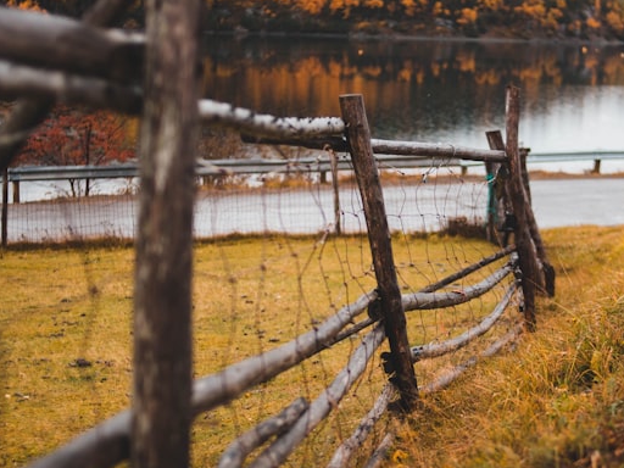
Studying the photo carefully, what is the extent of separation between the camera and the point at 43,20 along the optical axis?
6.66 feet

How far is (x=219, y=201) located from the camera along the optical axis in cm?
1732

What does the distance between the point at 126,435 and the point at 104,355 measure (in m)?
5.23

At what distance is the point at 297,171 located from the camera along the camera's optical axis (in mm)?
4747

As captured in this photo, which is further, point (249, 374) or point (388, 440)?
point (388, 440)

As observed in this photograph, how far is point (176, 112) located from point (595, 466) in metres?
2.33

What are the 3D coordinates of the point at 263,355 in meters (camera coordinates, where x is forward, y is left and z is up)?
(3.42, 0.20, -0.52)

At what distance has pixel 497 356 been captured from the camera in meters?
6.57

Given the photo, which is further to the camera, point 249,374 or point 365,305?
point 365,305

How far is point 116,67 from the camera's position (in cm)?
216

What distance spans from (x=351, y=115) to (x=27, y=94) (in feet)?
9.05

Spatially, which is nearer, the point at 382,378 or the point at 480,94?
the point at 382,378

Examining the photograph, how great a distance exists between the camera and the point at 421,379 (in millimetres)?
5950

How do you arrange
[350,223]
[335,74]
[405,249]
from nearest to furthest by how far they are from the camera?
[405,249] → [350,223] → [335,74]

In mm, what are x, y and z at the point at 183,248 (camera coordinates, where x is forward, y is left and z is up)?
(2132, 336, -38)

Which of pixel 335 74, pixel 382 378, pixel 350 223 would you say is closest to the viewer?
pixel 382 378

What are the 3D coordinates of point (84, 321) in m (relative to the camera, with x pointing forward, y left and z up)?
(8.46, 2.35, -0.91)

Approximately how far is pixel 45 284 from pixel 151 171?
8709 mm

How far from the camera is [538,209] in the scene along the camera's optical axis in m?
16.4

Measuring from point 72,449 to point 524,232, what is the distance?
605 cm

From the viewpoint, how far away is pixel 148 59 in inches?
84.2

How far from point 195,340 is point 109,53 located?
5625 mm

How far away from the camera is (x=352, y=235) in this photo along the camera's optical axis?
13712mm
